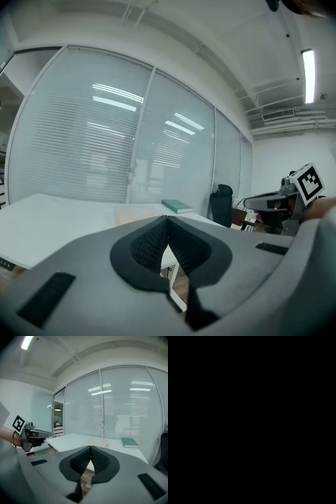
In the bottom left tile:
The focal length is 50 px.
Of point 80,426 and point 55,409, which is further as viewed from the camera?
point 55,409

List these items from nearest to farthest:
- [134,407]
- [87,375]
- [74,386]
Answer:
[134,407] → [87,375] → [74,386]

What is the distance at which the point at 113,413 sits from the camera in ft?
2.28

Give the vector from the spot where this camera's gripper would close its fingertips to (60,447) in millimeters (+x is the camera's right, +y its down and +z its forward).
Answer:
(-275, 250, 392)

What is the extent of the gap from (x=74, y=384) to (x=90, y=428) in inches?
50.31

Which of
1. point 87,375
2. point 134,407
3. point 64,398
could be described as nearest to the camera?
point 134,407

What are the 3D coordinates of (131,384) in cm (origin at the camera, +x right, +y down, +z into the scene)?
(75.1, -59.8, 49.3)

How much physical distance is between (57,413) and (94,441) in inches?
85.45

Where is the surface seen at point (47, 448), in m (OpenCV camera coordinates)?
(-1.516, 1.147, 1.647)

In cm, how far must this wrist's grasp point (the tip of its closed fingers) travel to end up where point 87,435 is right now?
87.0

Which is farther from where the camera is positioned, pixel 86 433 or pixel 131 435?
pixel 86 433

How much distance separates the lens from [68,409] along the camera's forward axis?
1.29 metres

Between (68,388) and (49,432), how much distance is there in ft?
5.15

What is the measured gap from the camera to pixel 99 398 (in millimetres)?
835

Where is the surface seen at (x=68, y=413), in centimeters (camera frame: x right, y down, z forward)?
(-40.6, -15.7, 127.4)

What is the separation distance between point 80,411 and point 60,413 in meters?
1.42

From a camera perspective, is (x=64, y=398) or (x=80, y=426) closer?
(x=80, y=426)

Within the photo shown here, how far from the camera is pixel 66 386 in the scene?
1.39 meters

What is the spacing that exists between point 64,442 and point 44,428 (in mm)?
1630

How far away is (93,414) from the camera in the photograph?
88.9 cm

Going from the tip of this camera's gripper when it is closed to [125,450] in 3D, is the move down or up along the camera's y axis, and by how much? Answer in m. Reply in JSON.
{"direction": "down", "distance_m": 0.254}

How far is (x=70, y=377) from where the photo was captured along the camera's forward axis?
1.34m

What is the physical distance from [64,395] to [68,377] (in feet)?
2.35

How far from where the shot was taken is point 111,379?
691 millimetres

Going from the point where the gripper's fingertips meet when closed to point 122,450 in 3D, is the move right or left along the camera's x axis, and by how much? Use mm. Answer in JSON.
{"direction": "right", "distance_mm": 369}

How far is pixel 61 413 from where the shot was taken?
2.04 meters

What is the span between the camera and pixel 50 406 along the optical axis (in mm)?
1866
